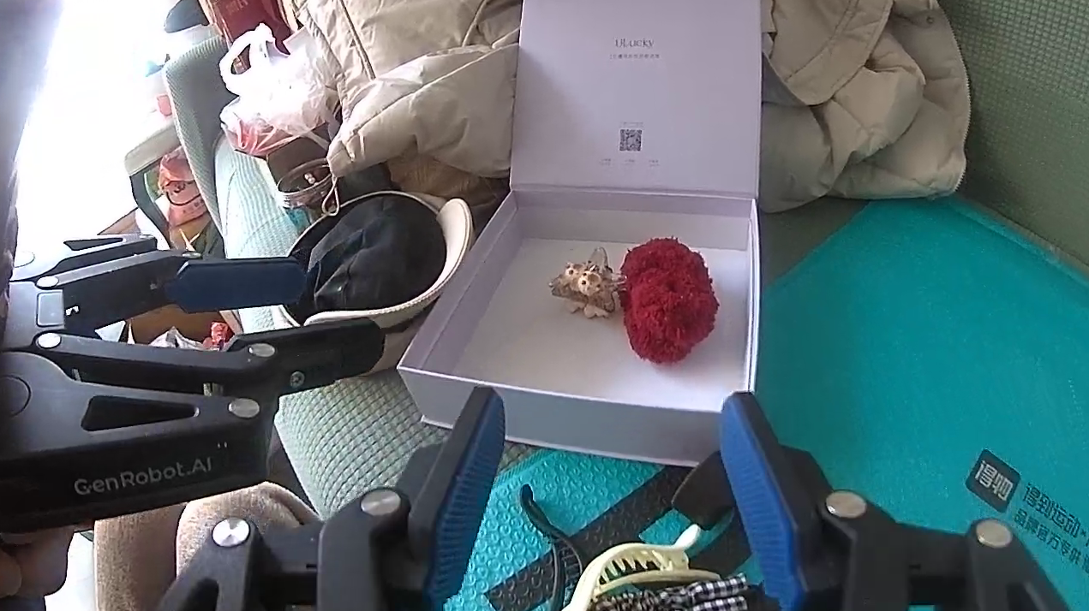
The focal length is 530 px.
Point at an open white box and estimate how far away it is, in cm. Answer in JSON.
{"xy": [735, 286], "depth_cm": 43.4}
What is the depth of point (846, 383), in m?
0.350
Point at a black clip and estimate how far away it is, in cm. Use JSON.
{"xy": [554, 544], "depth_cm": 27.4}
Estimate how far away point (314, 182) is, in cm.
50.4
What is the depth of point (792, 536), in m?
0.071
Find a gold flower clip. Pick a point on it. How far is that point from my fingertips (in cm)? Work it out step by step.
Where the fingertips would meet: at (614, 406), depth ~ 12.9 cm
Gold flower clip: at (585, 286), depth ~ 39.2 cm
Ahead = object depth - fingertip depth = 39.2 - 12.9 = 26.3 cm
Right of the fingertips ~ -1.9 cm
Down from the fingertips ~ -1.8 cm
Straight-line distance = sqrt(ahead**2 + right**2 + down**2) = sqrt(26.3**2 + (-1.9)**2 + (-1.8)**2) = 26.4 cm
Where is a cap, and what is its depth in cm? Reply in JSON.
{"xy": [384, 262], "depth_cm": 39.7}
